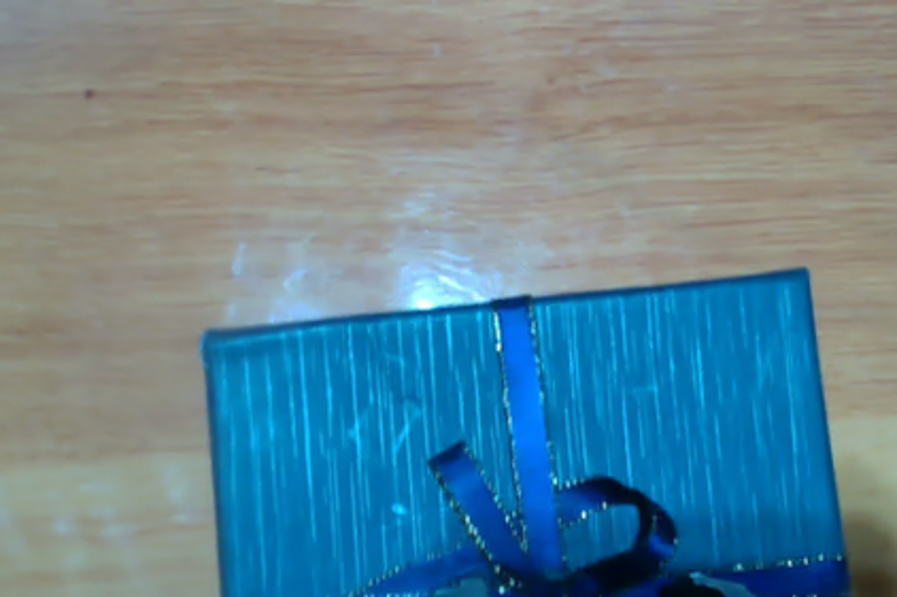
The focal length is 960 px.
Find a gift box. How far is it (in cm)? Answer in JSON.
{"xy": [564, 445], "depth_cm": 22.9}
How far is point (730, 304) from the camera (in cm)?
23.0
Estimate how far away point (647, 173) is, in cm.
31.4
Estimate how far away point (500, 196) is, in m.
0.315
